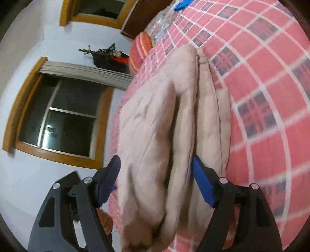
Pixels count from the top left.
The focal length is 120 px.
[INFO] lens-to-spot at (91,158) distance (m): 1.5
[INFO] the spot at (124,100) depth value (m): 0.7
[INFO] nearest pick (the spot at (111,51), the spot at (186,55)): spot at (186,55)
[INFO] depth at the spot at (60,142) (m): 1.3
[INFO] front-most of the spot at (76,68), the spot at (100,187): spot at (100,187)
